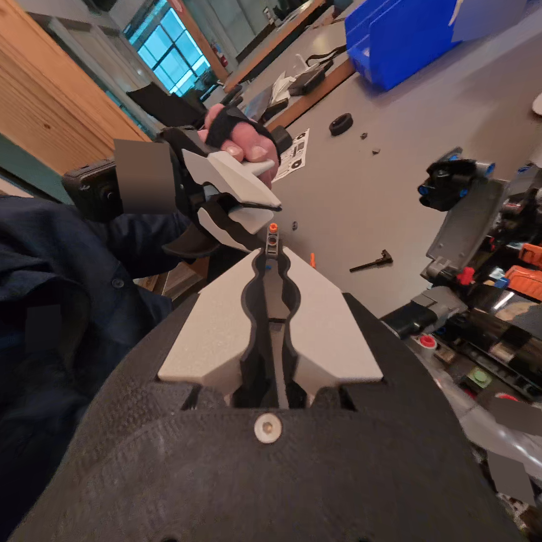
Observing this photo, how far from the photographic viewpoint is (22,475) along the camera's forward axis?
174 millimetres

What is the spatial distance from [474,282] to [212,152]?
0.628ft

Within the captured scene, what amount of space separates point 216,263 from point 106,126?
0.46m

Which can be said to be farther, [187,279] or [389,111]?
[187,279]

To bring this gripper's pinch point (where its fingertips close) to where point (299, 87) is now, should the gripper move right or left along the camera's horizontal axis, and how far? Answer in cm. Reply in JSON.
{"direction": "right", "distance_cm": 7.0}

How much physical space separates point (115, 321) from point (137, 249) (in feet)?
0.48

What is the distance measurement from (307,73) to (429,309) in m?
0.72

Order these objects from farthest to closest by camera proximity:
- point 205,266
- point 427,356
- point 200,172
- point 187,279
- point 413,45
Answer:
1. point 187,279
2. point 205,266
3. point 413,45
4. point 200,172
5. point 427,356

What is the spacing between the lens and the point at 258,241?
0.18 metres

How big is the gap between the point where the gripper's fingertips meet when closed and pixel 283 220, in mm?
230

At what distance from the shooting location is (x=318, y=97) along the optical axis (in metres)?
0.58

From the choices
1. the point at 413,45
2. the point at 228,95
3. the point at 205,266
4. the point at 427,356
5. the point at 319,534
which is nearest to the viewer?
the point at 319,534

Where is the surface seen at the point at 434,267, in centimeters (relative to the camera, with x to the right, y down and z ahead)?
(11.0, -0.3, 15.3)

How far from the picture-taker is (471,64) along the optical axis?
317 mm

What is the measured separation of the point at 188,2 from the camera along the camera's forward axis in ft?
15.99

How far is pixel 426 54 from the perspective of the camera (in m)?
0.37

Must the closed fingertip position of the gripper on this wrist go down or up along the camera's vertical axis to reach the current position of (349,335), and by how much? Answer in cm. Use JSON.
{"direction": "down", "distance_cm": 3.6}

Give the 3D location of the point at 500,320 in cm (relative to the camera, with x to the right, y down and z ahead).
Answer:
(11.7, 2.5, 11.6)

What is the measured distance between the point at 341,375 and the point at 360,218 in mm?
246

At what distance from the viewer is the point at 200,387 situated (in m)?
0.06

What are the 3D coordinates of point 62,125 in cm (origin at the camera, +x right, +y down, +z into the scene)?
(-44.8, -31.3, 48.9)

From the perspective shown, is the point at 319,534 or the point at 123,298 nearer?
the point at 319,534

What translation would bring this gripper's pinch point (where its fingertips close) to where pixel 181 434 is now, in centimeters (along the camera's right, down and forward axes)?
(-2.0, 5.0, -10.4)

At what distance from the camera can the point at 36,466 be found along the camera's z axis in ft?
0.60

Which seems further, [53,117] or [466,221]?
[53,117]

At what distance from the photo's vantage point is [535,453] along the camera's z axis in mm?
68

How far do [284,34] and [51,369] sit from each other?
1881 mm
